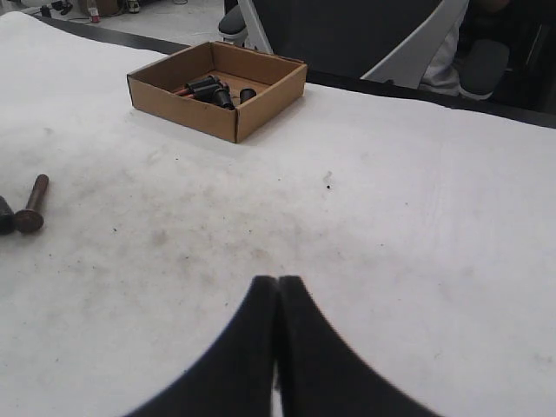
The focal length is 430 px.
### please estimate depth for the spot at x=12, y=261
About 31cm

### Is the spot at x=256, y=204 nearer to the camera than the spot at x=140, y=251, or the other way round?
The spot at x=140, y=251

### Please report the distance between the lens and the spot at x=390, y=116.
About 52cm

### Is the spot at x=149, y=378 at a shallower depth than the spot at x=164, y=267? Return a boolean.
True

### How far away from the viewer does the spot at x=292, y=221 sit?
About 36cm

